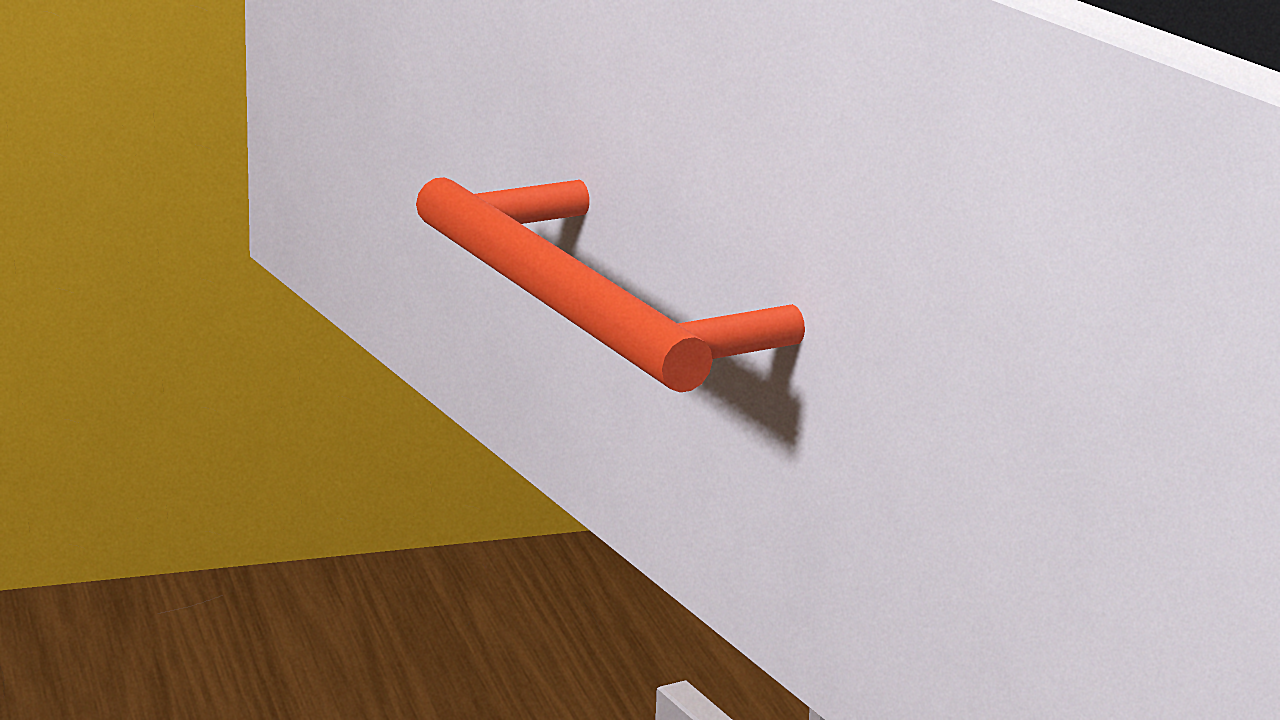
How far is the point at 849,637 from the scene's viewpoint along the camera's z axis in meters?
0.510

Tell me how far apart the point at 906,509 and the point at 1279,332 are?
110 millimetres

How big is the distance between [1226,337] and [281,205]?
1.282 ft

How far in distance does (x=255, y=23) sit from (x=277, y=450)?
0.614m

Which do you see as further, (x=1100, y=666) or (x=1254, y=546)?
(x=1100, y=666)

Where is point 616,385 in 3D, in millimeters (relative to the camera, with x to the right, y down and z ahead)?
(-5, 6, 579)

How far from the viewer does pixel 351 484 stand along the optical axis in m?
1.348

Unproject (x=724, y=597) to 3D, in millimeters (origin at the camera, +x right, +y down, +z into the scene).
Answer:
(18, 50, 551)

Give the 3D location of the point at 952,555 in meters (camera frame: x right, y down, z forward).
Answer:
(0.057, 0.035, 0.475)

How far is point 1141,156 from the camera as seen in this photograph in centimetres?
41.2

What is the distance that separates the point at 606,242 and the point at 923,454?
0.120 meters

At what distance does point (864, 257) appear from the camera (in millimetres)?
485

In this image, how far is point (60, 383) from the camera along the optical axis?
1.281 m

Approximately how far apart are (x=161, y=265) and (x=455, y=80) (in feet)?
2.214

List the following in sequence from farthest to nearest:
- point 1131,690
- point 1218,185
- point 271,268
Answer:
point 271,268 → point 1131,690 → point 1218,185

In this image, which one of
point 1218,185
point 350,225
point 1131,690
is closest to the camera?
point 1218,185

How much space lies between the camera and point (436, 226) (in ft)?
1.853

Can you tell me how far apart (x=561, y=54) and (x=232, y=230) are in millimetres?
725

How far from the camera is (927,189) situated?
0.464 metres

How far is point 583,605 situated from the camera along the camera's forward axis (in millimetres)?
1318

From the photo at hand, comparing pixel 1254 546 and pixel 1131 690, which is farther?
pixel 1131 690

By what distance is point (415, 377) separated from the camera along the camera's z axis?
675 mm
